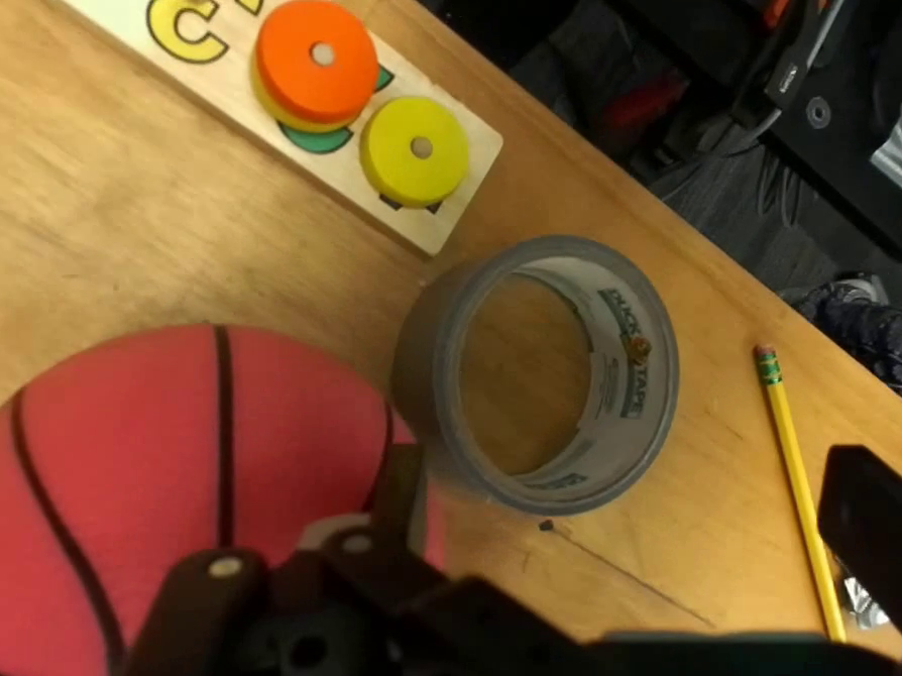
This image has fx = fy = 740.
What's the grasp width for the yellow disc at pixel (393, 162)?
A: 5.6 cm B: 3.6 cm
B: 3.6 cm
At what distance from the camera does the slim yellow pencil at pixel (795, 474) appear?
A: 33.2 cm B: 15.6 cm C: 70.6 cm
A: 33.2 cm
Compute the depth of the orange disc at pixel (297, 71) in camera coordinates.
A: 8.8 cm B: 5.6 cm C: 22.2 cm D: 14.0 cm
C: 22.2 cm
